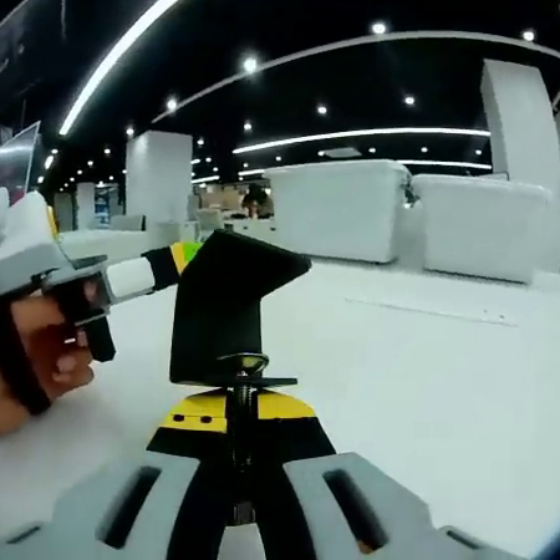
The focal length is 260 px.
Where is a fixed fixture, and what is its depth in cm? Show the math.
Position in the image: (215, 305)
Opposite edges: (178, 284), (261, 332)
Size in pixels = √((261 − 178)² + (332 − 284)²) = 96 px
Actual size ≈ 4.8 cm
Depth = focal length × actual size / size in pixels = 260 × 4.8 / 96 = 13.0 cm
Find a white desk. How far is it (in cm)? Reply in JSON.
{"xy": [433, 373], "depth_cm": 18.3}
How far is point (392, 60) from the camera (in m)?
2.101
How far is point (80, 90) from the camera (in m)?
2.383
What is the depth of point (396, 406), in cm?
15.6
